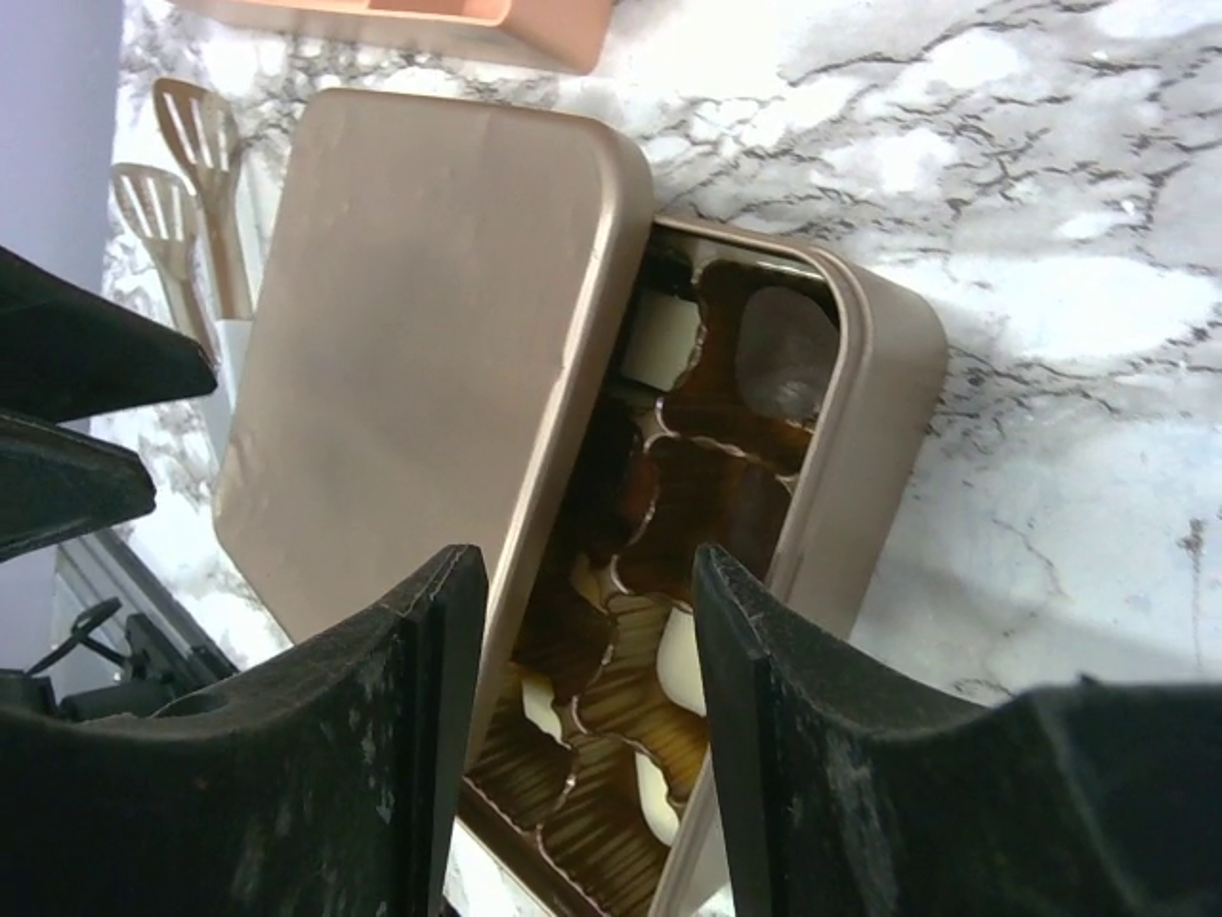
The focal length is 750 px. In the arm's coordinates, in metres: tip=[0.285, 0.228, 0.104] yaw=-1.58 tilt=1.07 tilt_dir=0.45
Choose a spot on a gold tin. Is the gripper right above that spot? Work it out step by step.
Gold tin: pixel (869, 440)
Spot straight below the gripper: (794, 537)
Offset right in the picture: about 0.038 m
Offset up in the picture: about 0.023 m
Picture right, in the arm's axes = (cos(yaw), sin(yaw)) = (cos(-1.58), sin(-1.58)) = (-0.009, -1.000)
Picture up, in the arm's axes = (-sin(yaw), cos(yaw)) = (1.000, -0.009)
Move = offset right * picture right + offset up * picture up = 0.038 * (-0.009, -1.000) + 0.023 * (1.000, -0.009) = (0.023, -0.038) m
Goal = tip + move = (0.285, 0.228) + (0.023, -0.038) = (0.308, 0.190) m
Length of the move = sqrt(0.023^2 + (-0.038)^2) = 0.044 m
Lined up (within 0.02 m)? 0.044 >= 0.02, so no
